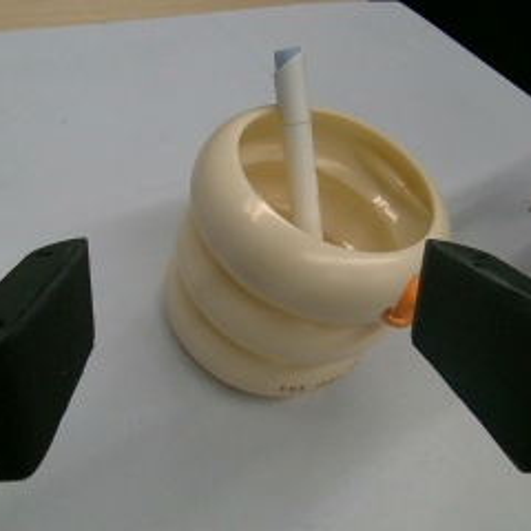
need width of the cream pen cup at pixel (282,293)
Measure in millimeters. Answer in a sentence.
From the image, the width of the cream pen cup at pixel (282,293) is estimated at 82mm.

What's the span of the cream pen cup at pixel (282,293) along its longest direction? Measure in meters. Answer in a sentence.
The estimate for the length of the cream pen cup at pixel (282,293) is 0.126m.

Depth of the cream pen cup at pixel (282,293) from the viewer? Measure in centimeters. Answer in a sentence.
The cream pen cup at pixel (282,293) has a depth from the camera of 16.0cm.

